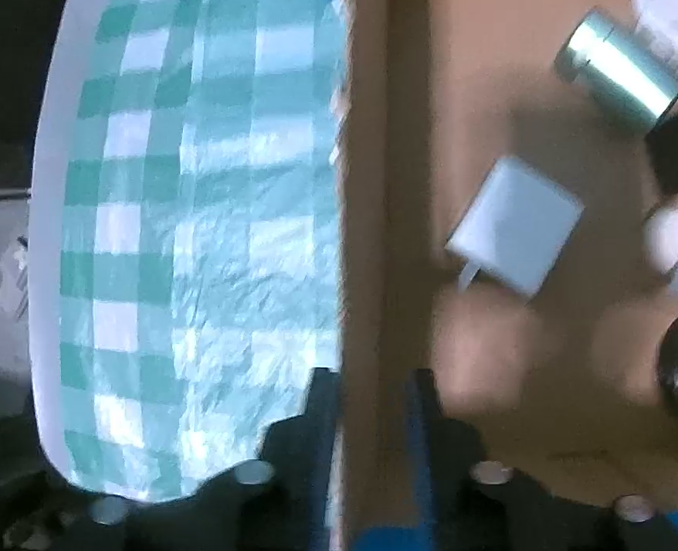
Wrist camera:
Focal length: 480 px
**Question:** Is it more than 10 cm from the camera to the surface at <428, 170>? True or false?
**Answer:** True.

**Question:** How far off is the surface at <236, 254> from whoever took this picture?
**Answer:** About 25.0 cm.

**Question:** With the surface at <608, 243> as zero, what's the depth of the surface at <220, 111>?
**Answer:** About 3.7 cm.

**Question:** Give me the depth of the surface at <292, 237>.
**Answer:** About 24.5 cm.

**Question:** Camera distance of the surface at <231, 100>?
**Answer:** About 25.4 cm.

